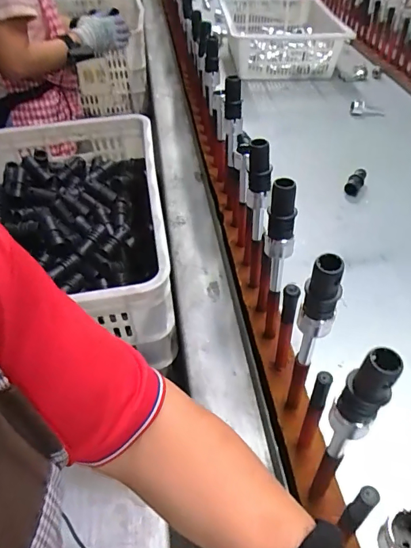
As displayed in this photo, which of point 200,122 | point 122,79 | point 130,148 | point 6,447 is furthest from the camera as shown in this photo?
point 122,79

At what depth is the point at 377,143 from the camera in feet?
3.544

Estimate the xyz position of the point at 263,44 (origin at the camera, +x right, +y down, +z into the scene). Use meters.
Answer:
(0.181, -0.713, 1.362)

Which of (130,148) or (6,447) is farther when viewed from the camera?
(130,148)

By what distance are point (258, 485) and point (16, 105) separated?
120.0cm

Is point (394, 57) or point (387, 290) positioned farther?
point (394, 57)

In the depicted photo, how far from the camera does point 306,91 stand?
4.212ft

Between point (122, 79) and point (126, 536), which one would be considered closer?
point (126, 536)

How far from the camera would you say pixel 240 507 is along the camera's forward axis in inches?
11.63

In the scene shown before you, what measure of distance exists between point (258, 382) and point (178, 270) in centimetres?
25.8

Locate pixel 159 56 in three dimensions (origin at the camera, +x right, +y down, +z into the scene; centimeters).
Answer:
(-16.5, -78.3, 158.4)

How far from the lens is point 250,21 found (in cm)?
156.9

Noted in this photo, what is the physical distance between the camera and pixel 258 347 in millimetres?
618

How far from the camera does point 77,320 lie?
30.6 centimetres

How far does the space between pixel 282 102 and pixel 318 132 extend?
16.3 centimetres

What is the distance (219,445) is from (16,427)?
0.154 metres

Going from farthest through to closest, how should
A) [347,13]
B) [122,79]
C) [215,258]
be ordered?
[347,13]
[122,79]
[215,258]

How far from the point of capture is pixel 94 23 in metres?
1.191

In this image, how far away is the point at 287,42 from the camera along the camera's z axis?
1.353 m

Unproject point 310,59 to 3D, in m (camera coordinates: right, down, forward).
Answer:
(0.324, -0.662, 1.356)

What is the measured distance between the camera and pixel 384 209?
2.970 feet

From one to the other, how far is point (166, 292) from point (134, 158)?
47.9 centimetres

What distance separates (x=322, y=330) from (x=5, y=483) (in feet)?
0.947
